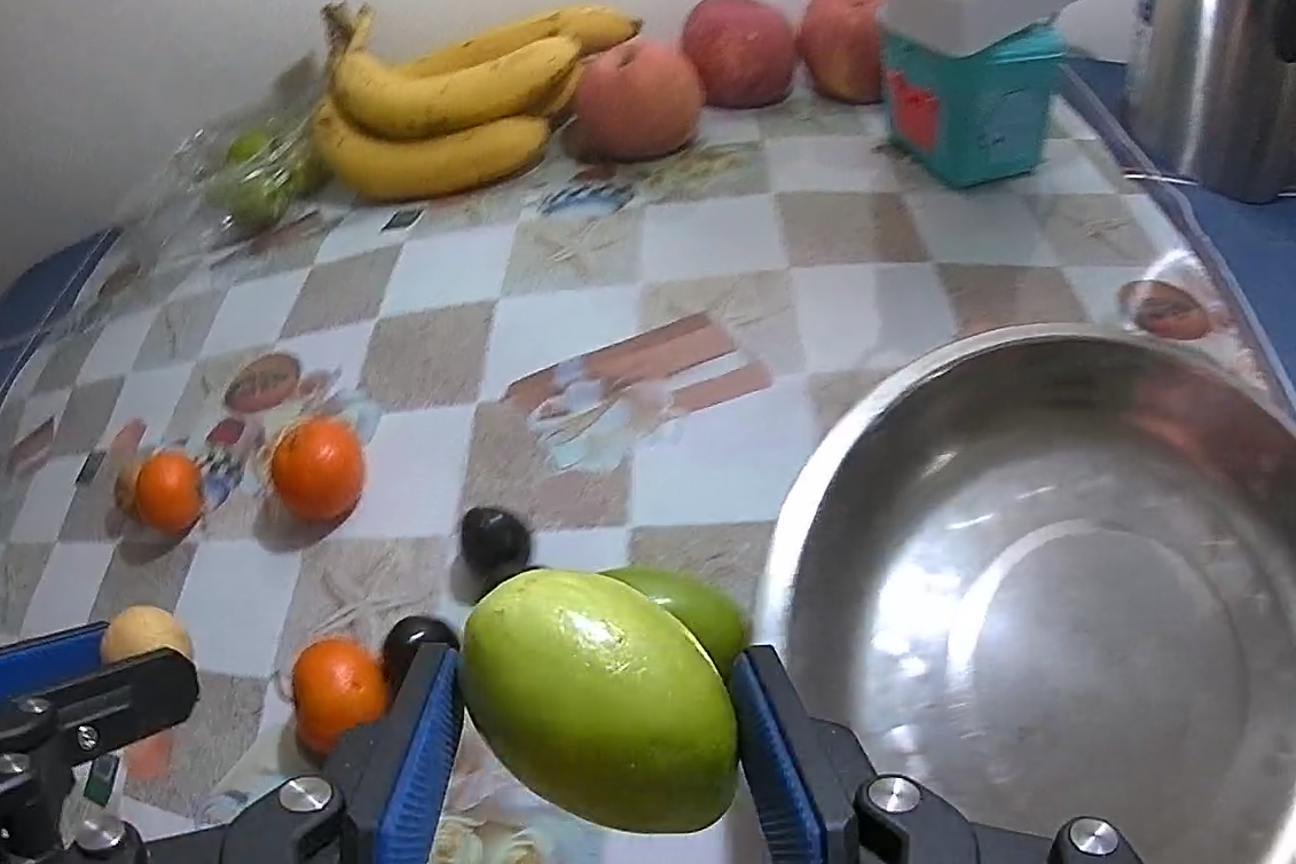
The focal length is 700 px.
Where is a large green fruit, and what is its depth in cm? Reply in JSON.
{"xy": [599, 713], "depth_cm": 9.9}
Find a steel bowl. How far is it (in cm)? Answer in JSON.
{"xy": [1108, 669], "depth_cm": 17.0}
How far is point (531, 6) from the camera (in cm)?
41.4
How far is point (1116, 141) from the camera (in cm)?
30.4
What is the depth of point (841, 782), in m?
0.08
